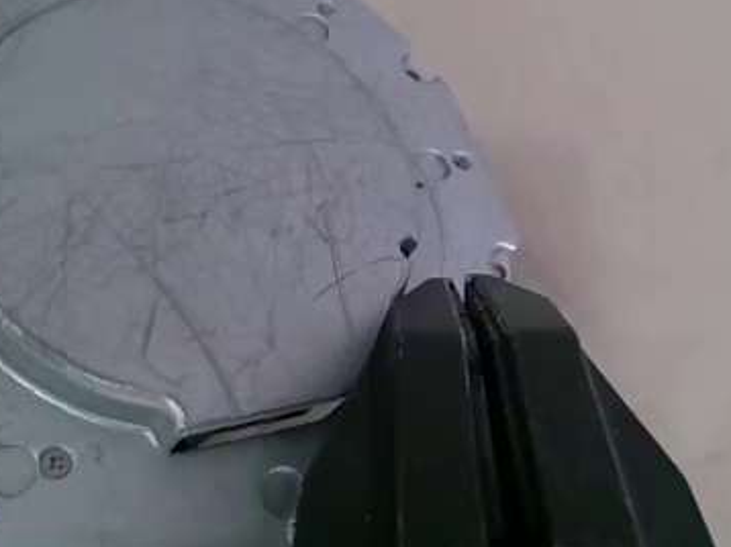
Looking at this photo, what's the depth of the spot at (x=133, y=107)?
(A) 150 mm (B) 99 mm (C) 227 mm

B

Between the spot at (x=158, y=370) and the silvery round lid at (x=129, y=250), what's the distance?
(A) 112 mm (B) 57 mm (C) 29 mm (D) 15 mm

D

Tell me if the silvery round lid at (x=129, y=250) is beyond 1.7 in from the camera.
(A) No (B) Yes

B

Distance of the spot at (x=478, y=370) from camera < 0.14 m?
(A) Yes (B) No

A

